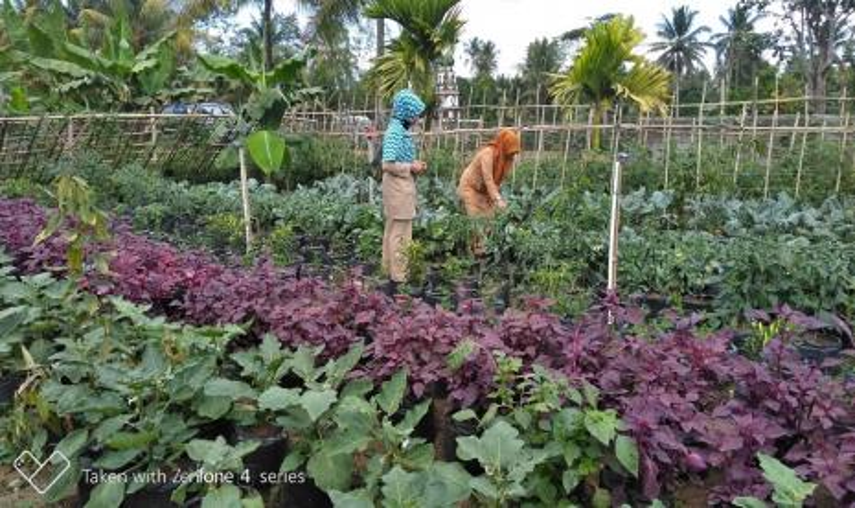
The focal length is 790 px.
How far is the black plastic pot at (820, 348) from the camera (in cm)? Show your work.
Opposite edges: (796, 346), (846, 346)
Physical size ≈ 29.6 cm
Size in the image = 846 − 796 = 50 px
Depth = focal length × physical size / size in the image = 790 × 29.6 / 50 = 467.7 cm
